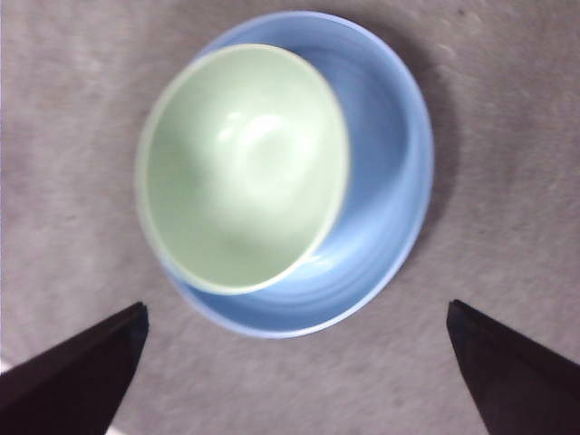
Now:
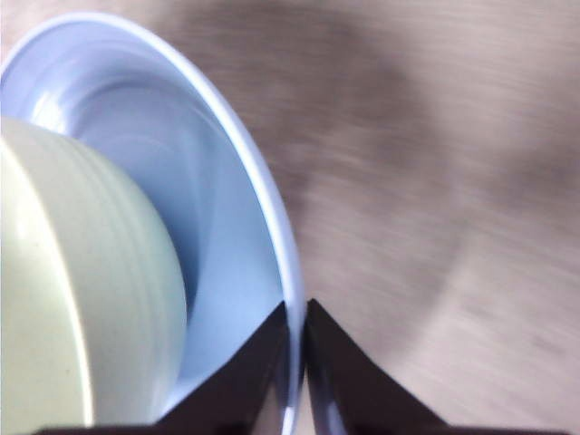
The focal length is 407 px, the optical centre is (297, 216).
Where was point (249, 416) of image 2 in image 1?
on the gripper
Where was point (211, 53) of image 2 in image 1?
[199, 35]
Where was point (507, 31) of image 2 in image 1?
out of view
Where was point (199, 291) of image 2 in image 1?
[200, 165]
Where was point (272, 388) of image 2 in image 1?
on the gripper
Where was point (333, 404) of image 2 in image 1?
on the gripper
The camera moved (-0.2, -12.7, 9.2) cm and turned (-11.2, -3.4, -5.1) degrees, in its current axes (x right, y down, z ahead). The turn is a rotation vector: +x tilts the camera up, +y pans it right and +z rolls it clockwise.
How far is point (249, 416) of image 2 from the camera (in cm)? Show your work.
Same point in image 1: it moves with the camera, so can't triangulate
Depth ≈ 6.9 cm
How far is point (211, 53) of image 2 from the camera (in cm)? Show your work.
Same point in image 1: (199, 35)
Lens distortion: small
Corrected for the turn = (199, 35) rotated by (11.2, 3.4, 5.1) degrees = (236, -76)
Parallax in y = -76 − 53 = -129 px
Pixels from centre = -76 − 216 = -292 px
Depth = (focal length × move down − pixels from centre × move ahead) ÷ parallax = (407 × (-12.7) − (-292) × 9.2) ÷ (-129) = (-5168.9 − (-2686.4)) ÷ (-129) = -2482.5 ÷ (-129) = 19.2 cm
